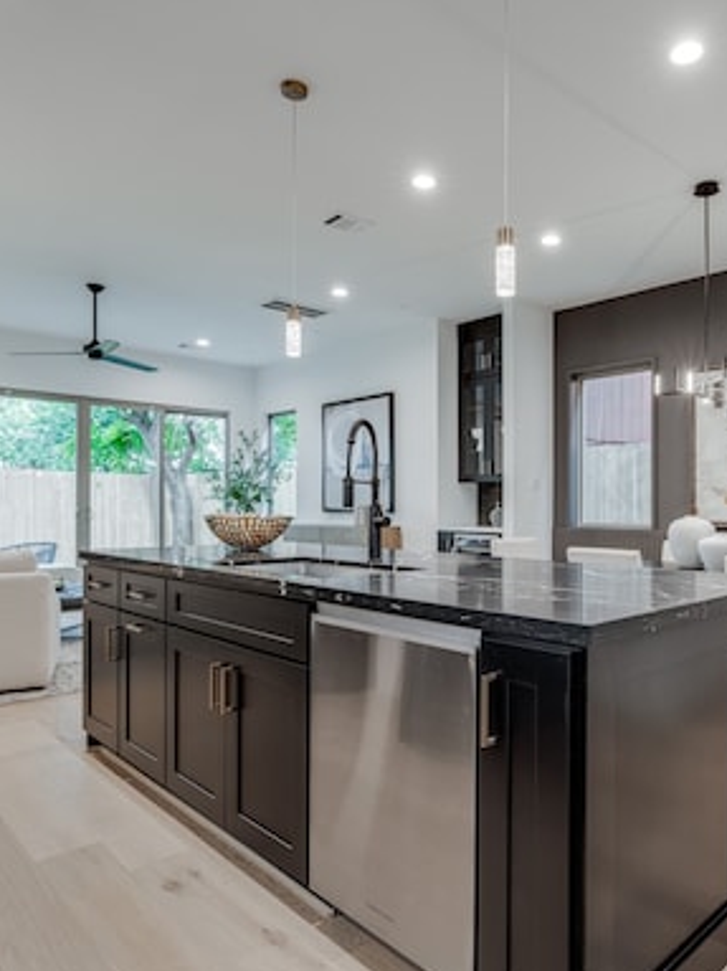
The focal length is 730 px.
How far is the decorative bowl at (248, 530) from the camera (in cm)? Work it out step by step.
Edges: (204, 520), (292, 522)
Physical size ≈ 33.5 cm
Apparent size = √((292 − 204)² + (522 − 520)²) = 88 px
Depth = focal length × physical size ÷ apparent size = 730 × 33.5 ÷ 88 = 277.9 cm
